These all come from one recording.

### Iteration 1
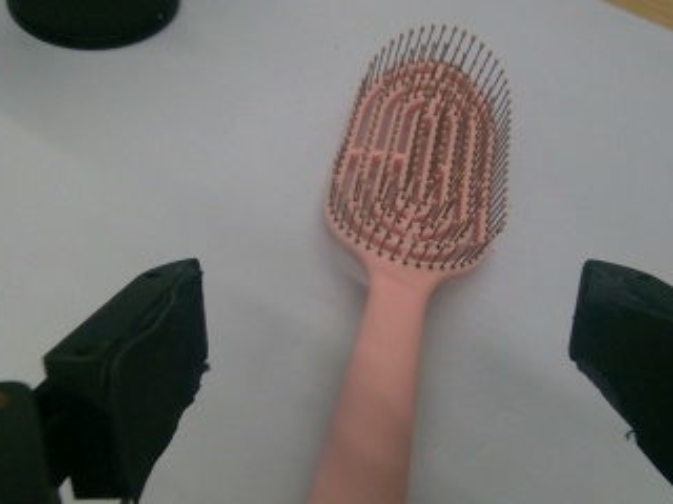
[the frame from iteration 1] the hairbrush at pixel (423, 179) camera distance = 7.6 inches

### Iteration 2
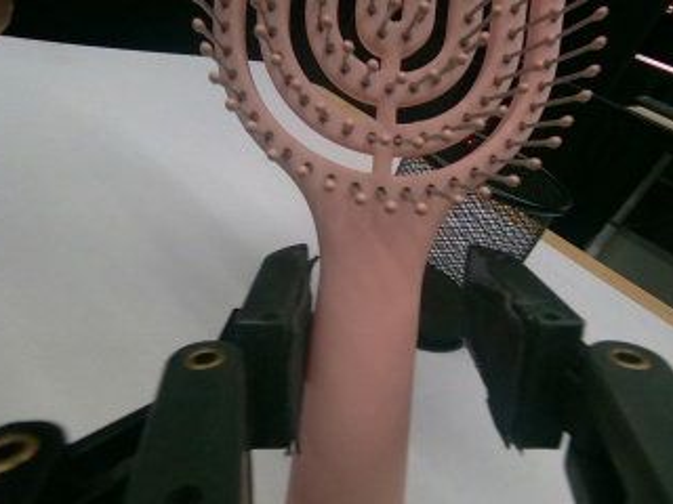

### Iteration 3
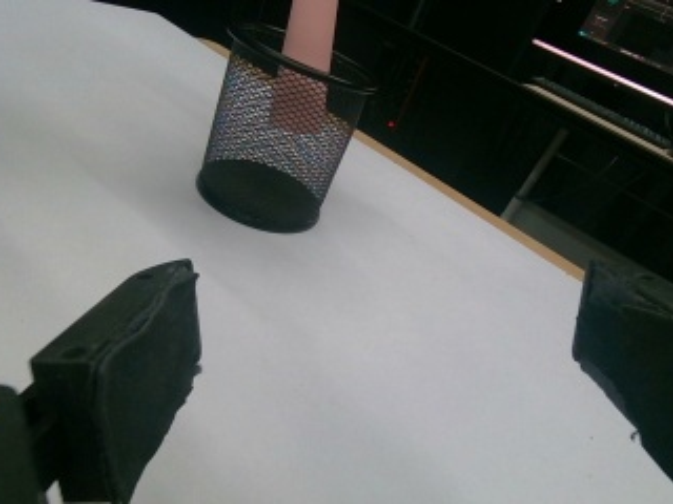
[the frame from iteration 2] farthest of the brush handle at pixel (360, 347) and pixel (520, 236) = pixel (520, 236)
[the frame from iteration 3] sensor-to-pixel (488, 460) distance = 7.6 inches
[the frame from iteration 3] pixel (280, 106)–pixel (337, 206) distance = 4.6 inches
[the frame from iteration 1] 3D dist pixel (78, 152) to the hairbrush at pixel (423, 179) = 5.8 inches
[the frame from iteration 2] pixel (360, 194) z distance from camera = 3.3 inches
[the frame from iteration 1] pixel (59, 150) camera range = 7.7 inches
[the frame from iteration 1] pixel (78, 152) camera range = 7.7 inches
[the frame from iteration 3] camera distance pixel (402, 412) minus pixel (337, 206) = -5.7 inches
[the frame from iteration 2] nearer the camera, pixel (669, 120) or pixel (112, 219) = pixel (112, 219)
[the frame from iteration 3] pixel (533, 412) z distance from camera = 9.0 inches
